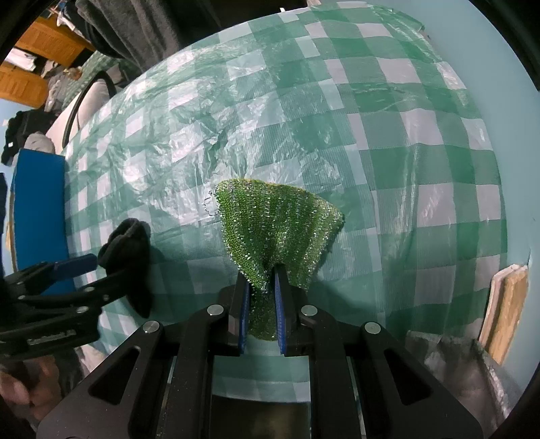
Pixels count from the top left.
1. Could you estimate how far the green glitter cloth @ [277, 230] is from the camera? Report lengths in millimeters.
Maybe 112 mm.
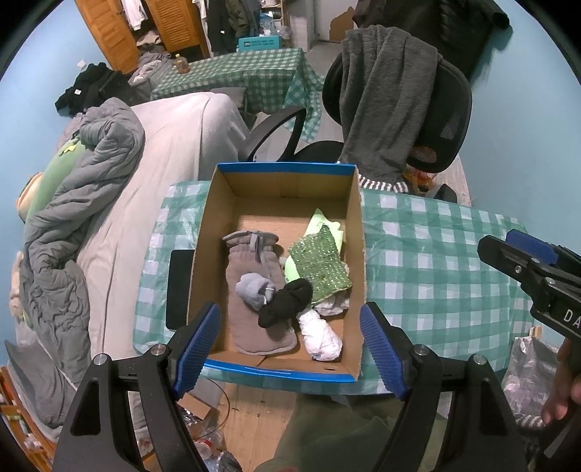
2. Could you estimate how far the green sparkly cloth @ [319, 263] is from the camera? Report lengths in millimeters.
Maybe 331 mm.
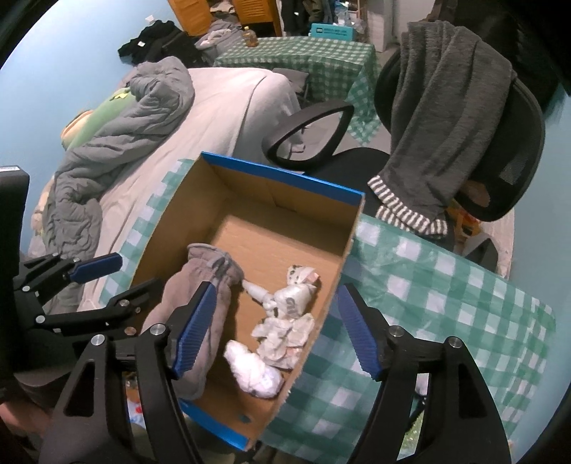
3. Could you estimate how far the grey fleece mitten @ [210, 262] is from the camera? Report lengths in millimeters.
Maybe 268 mm.
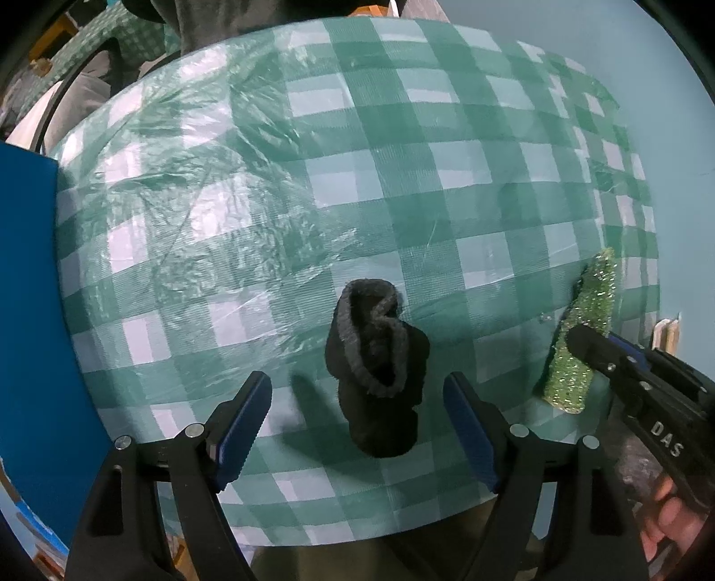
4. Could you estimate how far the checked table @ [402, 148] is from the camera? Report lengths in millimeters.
Maybe 126 mm.
